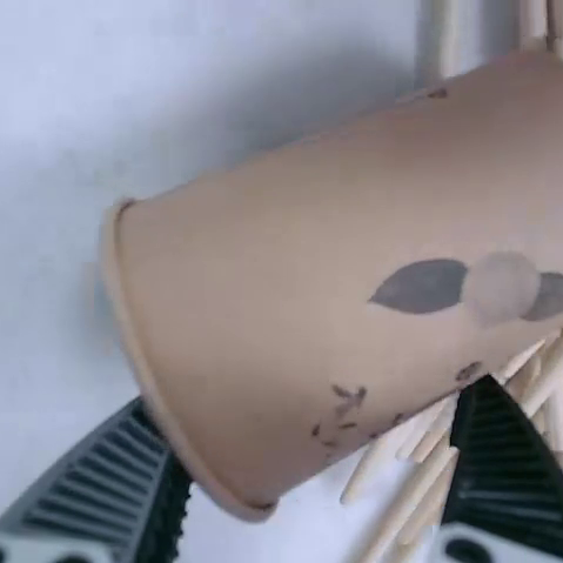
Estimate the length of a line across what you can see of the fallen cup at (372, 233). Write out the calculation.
Real size ≈ 5.6 cm
Edges: (333, 130), (436, 401)
Size in pixels = √((436 − 333)² + (401 − 130)²) = 290 px
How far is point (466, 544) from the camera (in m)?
0.074
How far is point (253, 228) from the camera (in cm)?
9.2
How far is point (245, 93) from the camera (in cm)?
14.3
